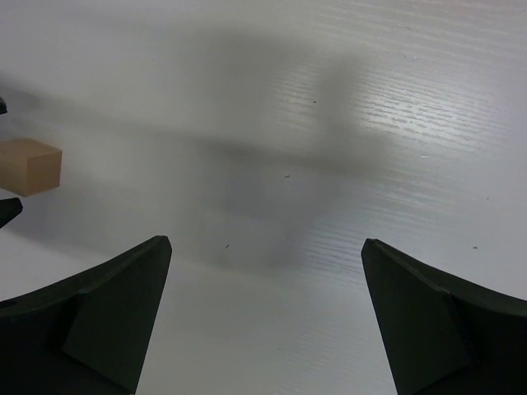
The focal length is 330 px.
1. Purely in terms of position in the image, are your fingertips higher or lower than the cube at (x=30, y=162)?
Lower.
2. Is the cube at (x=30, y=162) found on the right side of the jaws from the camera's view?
No.
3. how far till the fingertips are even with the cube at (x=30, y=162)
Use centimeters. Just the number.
7.7
